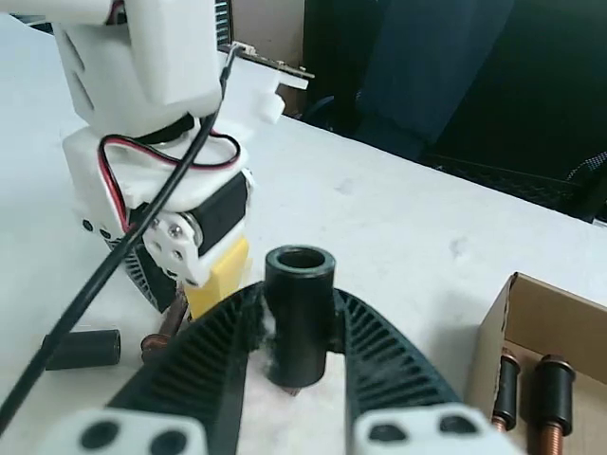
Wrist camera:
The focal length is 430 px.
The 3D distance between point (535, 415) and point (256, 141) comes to 38.5 cm.
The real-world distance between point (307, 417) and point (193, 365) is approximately 18.7 cm.
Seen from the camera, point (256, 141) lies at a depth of 50.9 cm.
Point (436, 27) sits 51.8 cm from the camera.
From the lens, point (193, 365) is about 9.4 cm away.
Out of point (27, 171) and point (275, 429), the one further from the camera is point (27, 171).
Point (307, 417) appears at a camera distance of 25.9 cm.
